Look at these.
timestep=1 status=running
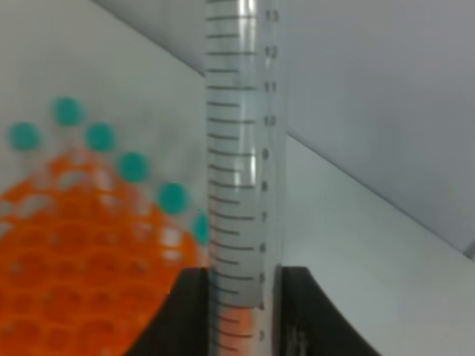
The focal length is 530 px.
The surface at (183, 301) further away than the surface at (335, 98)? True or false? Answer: false
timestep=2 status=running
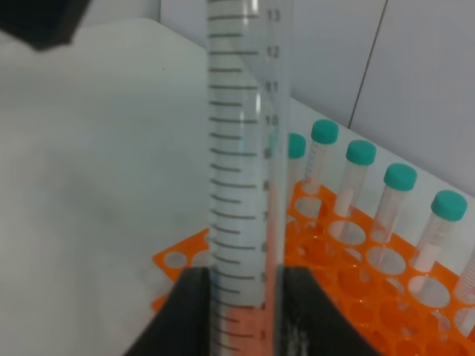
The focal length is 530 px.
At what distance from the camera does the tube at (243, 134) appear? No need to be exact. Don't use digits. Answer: four inches
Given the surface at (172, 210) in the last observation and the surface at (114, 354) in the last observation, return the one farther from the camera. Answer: the surface at (172, 210) in the last observation
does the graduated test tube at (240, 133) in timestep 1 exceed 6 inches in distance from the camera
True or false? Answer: false
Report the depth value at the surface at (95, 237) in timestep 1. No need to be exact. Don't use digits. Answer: sixteen inches
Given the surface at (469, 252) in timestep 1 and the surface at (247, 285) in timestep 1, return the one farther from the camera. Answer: the surface at (469, 252) in timestep 1
